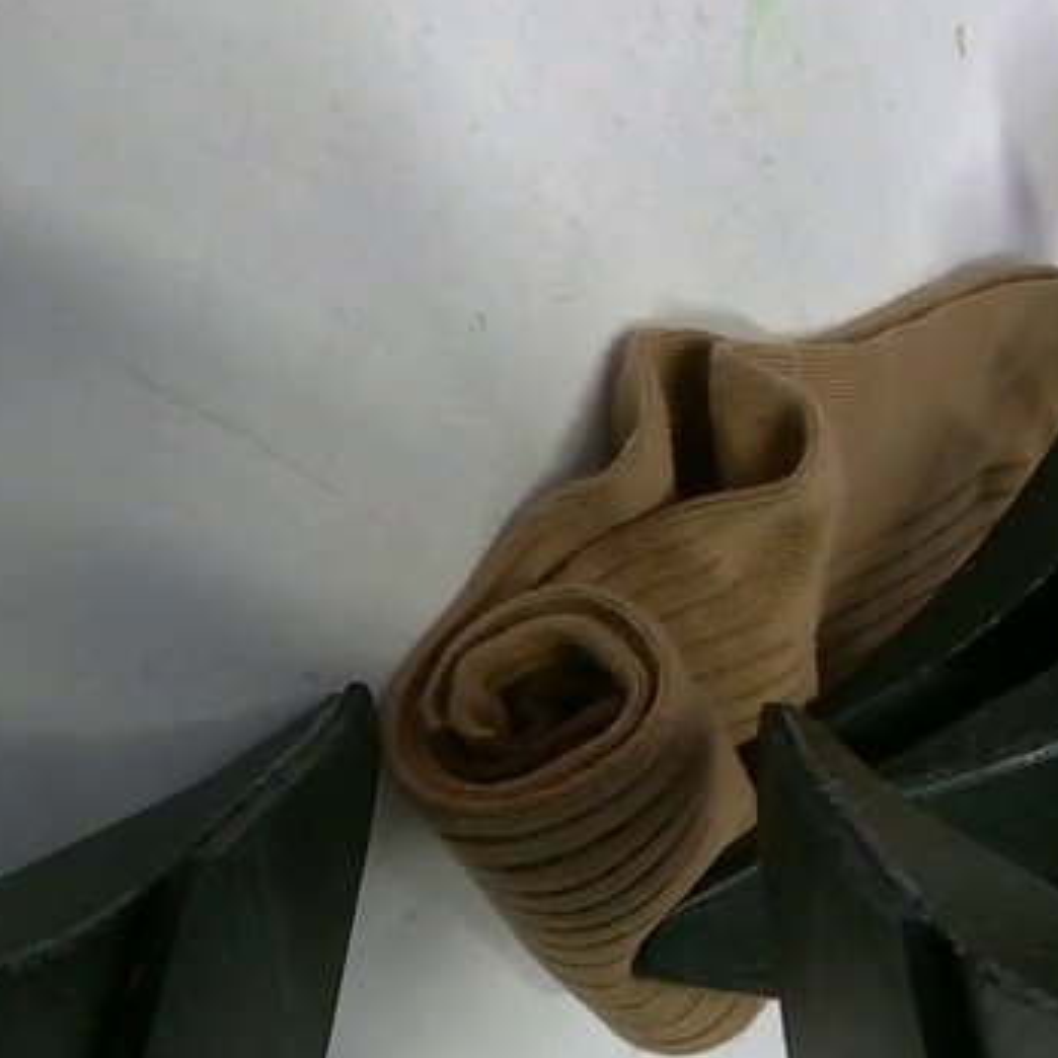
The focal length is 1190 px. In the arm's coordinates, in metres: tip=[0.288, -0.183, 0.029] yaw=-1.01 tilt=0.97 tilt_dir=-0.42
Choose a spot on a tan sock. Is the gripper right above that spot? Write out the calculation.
Tan sock: at (798, 490)
Going straight down, the gripper lands at: (506, 700)
Gap right in the picture ≈ 0.051 m
Gap up in the picture ≈ 0.017 m
Picture right, in the arm's axes = (cos(yaw), sin(yaw)) = (cos(-1.01), sin(-1.01)) = (0.532, -0.847)
Picture up, in the arm's axes = (-sin(yaw), cos(yaw)) = (0.847, 0.532)
Move = gap right × picture right + gap up × picture up = 0.051 × (0.532, -0.847) + 0.017 × (0.847, 0.532) = (0.042, -0.034) m
New position = tip + move = (0.288, -0.183) + (0.042, -0.034) = (0.330, -0.217) m
Distance to move = √(0.042² + (-0.034)²) = 0.054 m
Lined up (within 0.02 m)? 0.054 ≥ 0.02, so no
